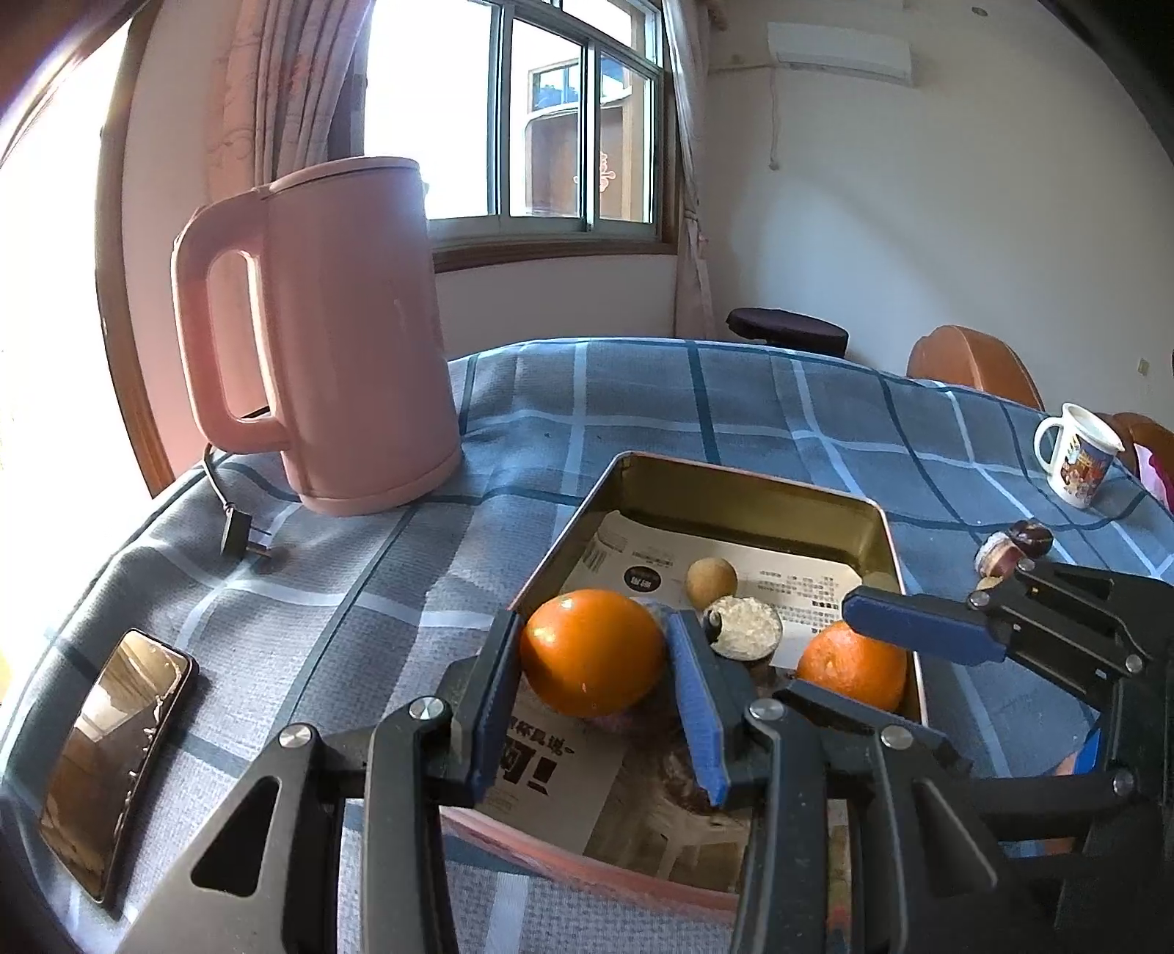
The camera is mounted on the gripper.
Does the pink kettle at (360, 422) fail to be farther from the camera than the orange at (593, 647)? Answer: no
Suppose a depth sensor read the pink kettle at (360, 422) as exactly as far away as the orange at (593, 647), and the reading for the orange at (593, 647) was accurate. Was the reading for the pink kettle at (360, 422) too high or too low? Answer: too low
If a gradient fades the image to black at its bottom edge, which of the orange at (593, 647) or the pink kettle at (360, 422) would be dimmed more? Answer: the orange
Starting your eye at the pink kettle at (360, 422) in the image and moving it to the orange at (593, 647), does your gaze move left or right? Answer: right
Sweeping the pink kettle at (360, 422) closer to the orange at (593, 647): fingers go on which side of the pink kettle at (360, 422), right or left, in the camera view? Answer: left
